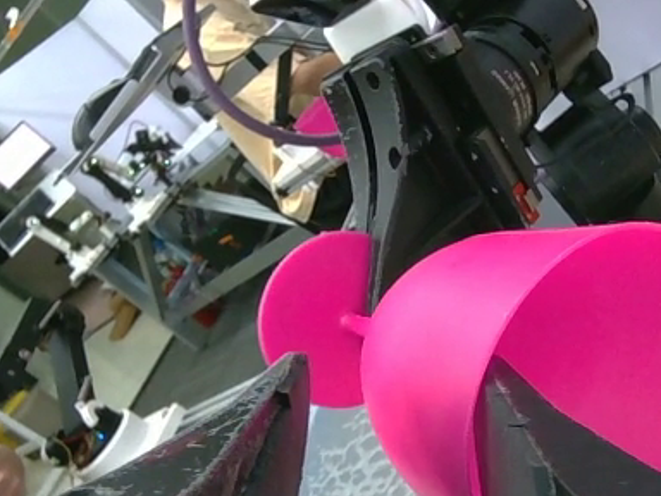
Question: How much farther from the viewer is pixel (214,393) than pixel (395,262)?
Answer: 314.0 centimeters

Question: Given 68 centimeters, is pixel (458,181) nearer the camera than that? (yes/no)
Answer: Yes

Question: Could you figure out which of pixel (463,107) and pixel (59,18) is farther away?
Answer: Pixel (59,18)

Question: Which sits closer to the camera, pixel (489,176) or pixel (431,340), in this frame?
Answer: Pixel (431,340)

Question: Give the 3D distance separating pixel (489,176) and pixel (458,181).
Answer: 1.4 centimeters

